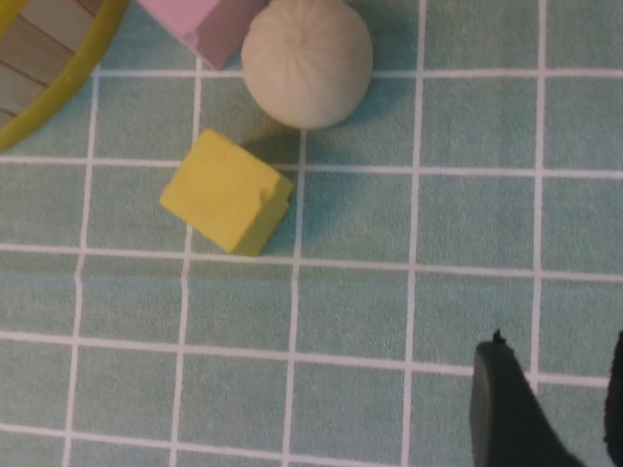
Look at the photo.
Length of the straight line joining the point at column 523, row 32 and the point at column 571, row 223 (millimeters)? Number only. 81
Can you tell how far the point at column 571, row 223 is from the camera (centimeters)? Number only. 23.0
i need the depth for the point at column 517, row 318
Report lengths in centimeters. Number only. 23.1
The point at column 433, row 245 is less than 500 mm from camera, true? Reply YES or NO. YES
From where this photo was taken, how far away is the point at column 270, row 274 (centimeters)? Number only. 25.2
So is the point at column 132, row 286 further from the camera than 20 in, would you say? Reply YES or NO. NO
